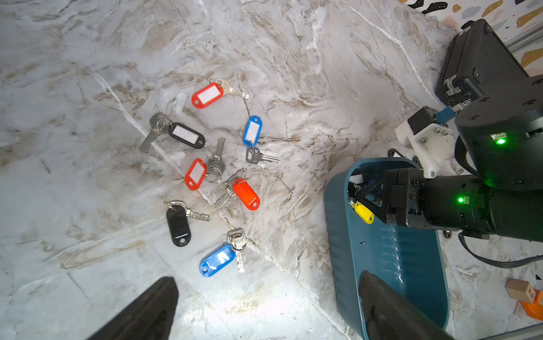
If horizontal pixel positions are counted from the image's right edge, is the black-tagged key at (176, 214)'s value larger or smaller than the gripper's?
larger
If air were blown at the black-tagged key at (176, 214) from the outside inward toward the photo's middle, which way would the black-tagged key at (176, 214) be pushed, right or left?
right
